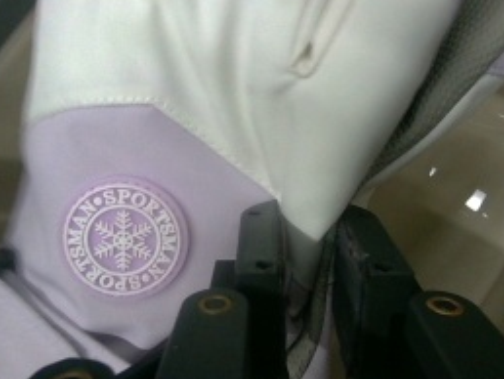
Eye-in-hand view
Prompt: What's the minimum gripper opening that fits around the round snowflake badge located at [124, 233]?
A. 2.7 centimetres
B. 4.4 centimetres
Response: A

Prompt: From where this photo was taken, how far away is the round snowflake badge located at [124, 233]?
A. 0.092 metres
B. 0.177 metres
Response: A

